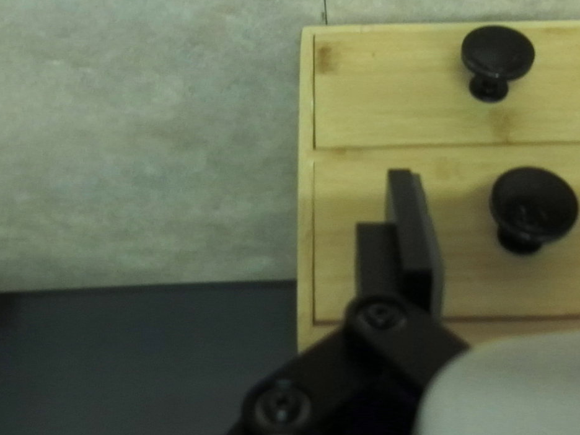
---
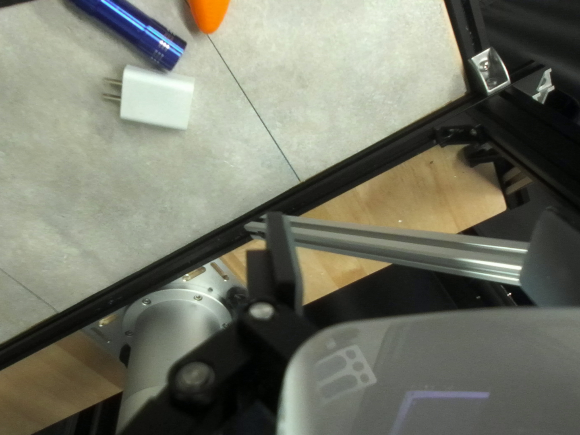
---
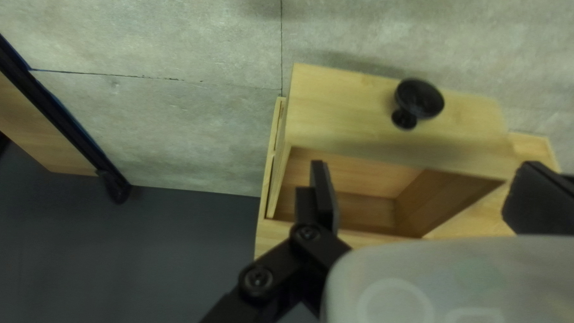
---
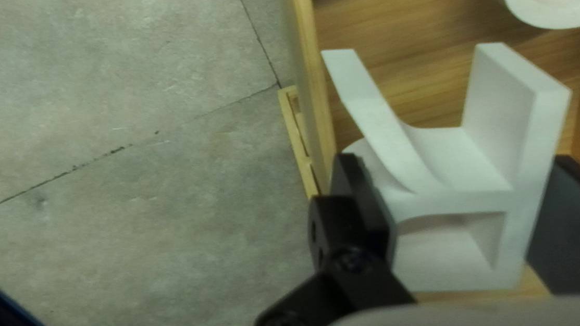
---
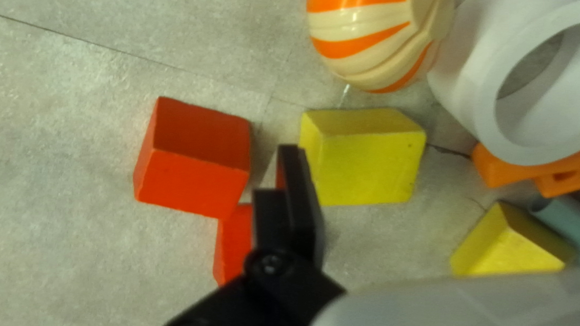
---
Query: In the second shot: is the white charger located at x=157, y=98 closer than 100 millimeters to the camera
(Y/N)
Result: N.
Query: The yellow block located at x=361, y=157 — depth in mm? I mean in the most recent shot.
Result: 211 millimeters.
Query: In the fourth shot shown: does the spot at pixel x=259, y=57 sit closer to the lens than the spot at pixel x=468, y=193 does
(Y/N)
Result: N.
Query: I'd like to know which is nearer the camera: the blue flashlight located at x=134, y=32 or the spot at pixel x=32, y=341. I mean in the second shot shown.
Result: The blue flashlight located at x=134, y=32.
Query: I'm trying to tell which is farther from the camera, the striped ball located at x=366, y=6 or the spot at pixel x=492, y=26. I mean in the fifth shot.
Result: The spot at pixel x=492, y=26.
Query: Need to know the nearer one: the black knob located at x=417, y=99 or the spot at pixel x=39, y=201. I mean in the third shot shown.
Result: The black knob located at x=417, y=99.
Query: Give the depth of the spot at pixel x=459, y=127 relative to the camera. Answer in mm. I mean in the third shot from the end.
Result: 224 millimeters.
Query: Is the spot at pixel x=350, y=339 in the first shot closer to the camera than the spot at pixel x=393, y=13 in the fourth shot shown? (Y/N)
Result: Y.
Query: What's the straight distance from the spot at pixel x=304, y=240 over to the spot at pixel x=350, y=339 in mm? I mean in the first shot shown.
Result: 147 millimeters.
